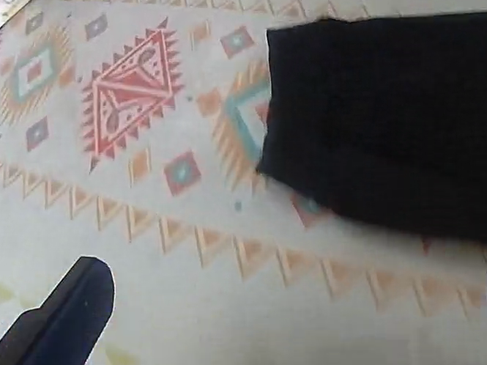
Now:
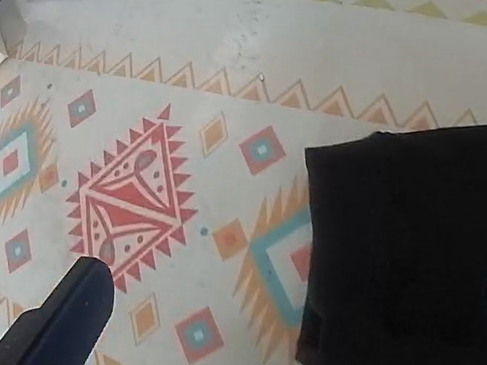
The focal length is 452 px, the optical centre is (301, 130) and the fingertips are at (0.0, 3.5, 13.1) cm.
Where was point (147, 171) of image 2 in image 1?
[148, 62]
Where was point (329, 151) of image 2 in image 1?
[284, 32]
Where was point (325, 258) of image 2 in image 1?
[281, 105]
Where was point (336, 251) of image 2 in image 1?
[290, 100]
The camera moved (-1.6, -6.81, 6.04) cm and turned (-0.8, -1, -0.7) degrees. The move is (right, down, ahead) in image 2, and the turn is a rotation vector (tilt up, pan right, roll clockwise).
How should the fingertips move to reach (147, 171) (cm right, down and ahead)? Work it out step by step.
Match in image 1: (148, 62)
Lens distortion: small
Corrected for the turn = (148, 62) rotated by (0.8, 1, 0.7) degrees = (157, 54)
Disparity in y = 54 - 171 = -117 px
Pixels from centre = 54 - 130 = -76 px
Depth = (focal length * move down - pixels from centre * move ahead) / disparity = (452 * (-6.81) - (-76) * 6.04) / (-117) = (-3078.12 - (-459.04)) / (-117) = -2619.08 / (-117) = 22.4 cm
Right of the camera: about -8.0 cm
Down from the camera: about 2.1 cm
Offset = (right, down, depth) - fingertips = (-8.0, 2.1, 22.4) - (0.0, 3.5, 13.1) = (-8.0, -1.4, 9.3) cm
Between the fingers? no
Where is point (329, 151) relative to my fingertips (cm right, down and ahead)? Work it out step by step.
Match in image 1: (284, 32)
Lens distortion: small
Corrected for the turn = (284, 32) rotated by (0.8, 1, 0.7) degrees = (293, 25)
Disparity in y = 25 - 151 = -126 px
Pixels from centre = 25 - 130 = -105 px
Depth = (focal length * move down - pixels from centre * move ahead) / disparity = (452 * (-6.81) - (-105) * 6.04) / (-126) = (-3078.12 - (-634.2)) / (-126) = -2443.92 / (-126) = 19.4 cm
Right of the camera = (x - centre x) * depth / focal length = (329 - 301) * 19.4 / 452 = 1.2 cm
Down from the camera = (y - centre y) * depth / focal length = (151 - 130) * 19.4 / 452 = 0.9 cm
Offset = (right, down, depth) - fingertips = (1.2, 0.9, 19.4) - (0.0, 3.5, 13.1) = (1.2, -2.6, 6.3) cm
Between the fingers? no
